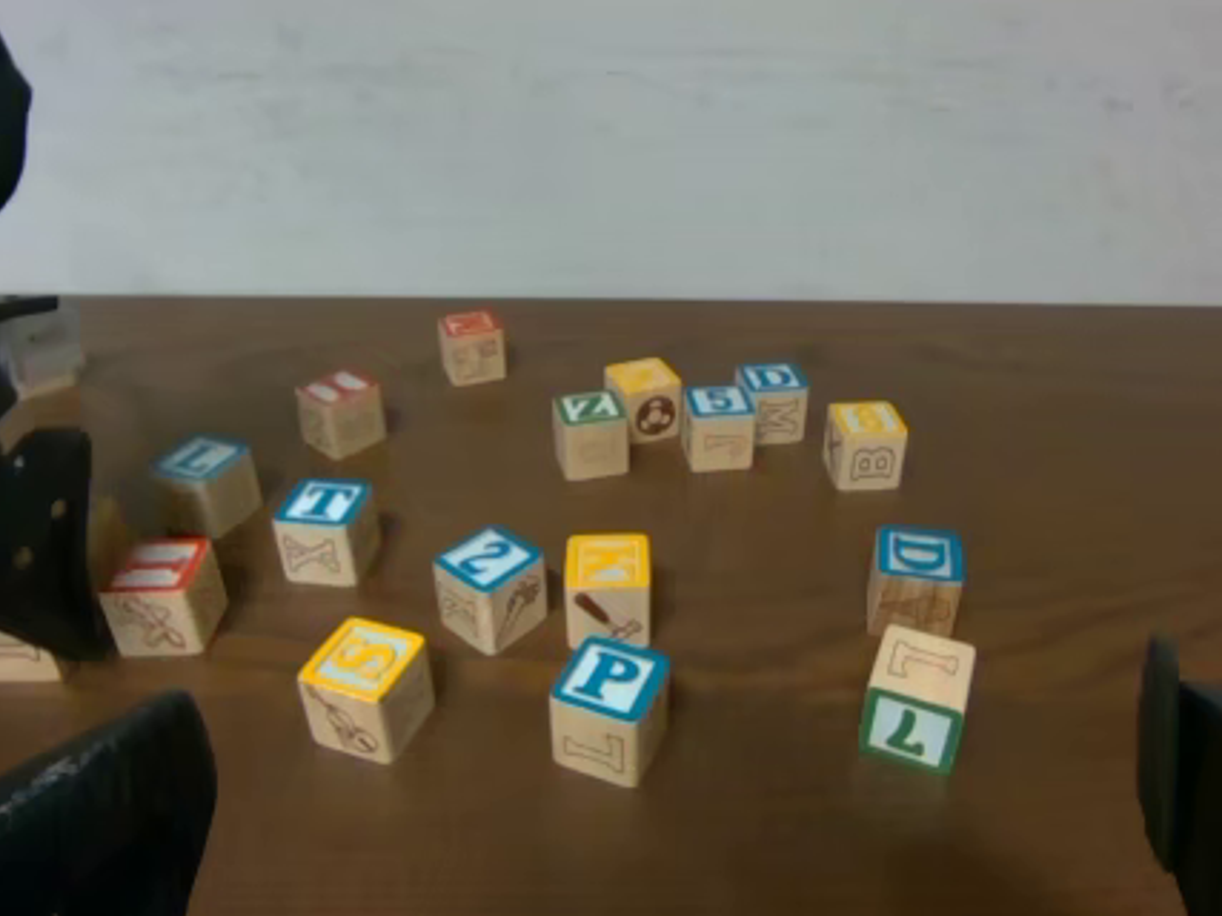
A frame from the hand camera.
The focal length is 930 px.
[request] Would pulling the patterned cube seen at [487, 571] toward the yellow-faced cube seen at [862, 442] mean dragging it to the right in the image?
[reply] yes
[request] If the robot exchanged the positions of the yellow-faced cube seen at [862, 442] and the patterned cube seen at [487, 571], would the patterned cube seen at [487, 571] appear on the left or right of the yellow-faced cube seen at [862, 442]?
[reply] right
